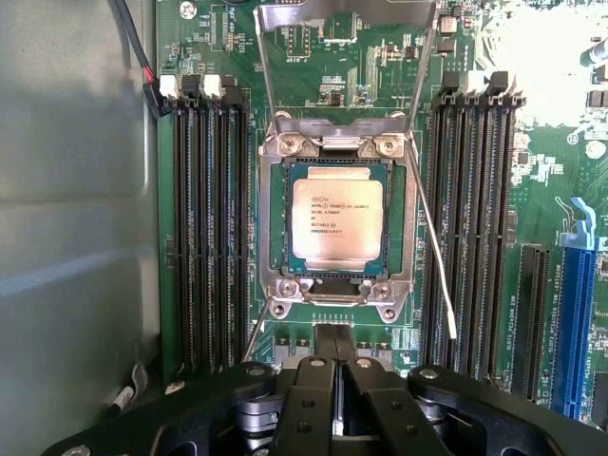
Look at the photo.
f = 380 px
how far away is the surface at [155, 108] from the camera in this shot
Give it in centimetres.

around 17.7 cm

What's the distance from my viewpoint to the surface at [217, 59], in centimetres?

around 18.3 cm

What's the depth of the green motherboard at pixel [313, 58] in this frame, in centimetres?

around 18.0 cm

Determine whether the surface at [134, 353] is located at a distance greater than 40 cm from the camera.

no

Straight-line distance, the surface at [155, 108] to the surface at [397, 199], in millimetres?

around 123 mm

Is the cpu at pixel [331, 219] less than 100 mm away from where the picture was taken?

no

